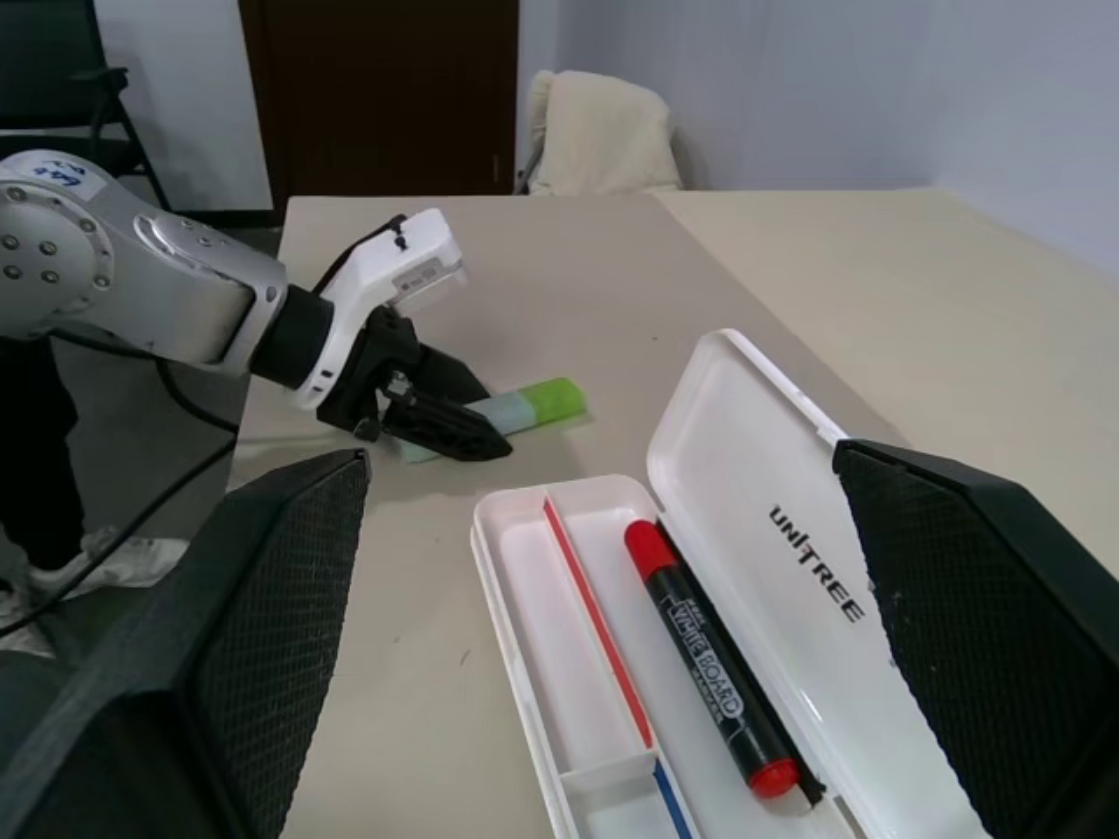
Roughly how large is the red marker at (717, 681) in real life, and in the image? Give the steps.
True size ≈ 12.4 cm
Edges: (629, 529), (783, 793)
Size in the image = √((783 - 629)² + (793 - 529)²) = 306 px
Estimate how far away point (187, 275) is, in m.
0.287
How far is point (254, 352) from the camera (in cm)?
32.3
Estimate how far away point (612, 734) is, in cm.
25.6
